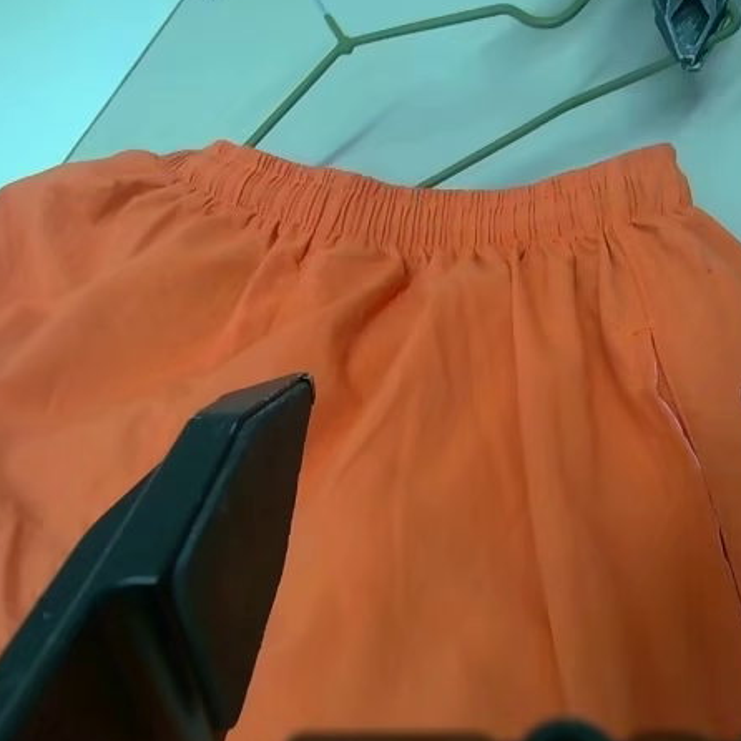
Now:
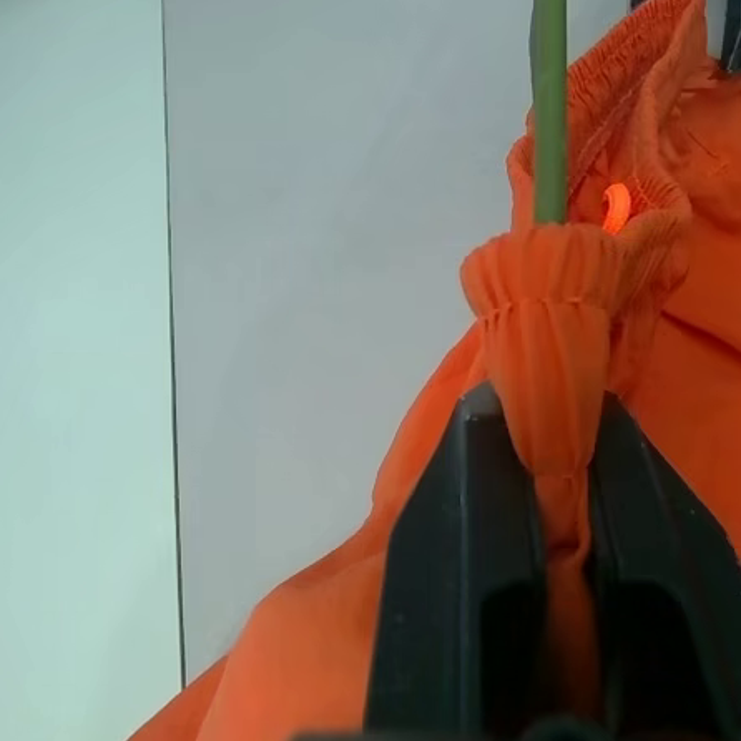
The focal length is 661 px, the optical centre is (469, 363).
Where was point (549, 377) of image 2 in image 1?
moved
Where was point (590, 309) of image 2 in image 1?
moved
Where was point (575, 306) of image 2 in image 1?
moved
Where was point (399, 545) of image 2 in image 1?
on the gripper
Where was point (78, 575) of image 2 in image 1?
out of view
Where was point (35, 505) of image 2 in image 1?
out of view
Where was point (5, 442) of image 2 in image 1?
out of view
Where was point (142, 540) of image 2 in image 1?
out of view
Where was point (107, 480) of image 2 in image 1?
out of view
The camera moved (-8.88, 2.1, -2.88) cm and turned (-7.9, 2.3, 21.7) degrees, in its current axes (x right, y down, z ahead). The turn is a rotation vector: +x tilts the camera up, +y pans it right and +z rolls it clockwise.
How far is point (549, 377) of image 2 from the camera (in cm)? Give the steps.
Match in image 1: it moved, so can't triangulate
Estimated depth ≈ 6.9 cm
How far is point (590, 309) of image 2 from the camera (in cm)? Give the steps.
Match in image 1: it moved, so can't triangulate
Estimated depth ≈ 7.1 cm
